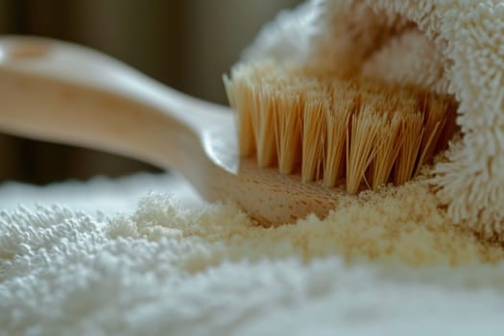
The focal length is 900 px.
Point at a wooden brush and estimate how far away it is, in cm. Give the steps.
Location: (337, 125)
Edge pixels: (231, 106), (446, 142)
Size in pixels = sqrt((446 - 231)^2 + (142 - 106)^2) = 218 px
True size: about 6.5 cm
Distance from the camera = focal length * true size / size in pixels = 900 * 6.5 / 218 = 26.8 cm
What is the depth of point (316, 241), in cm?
23.9
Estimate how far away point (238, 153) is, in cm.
29.4
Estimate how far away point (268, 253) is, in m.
0.235
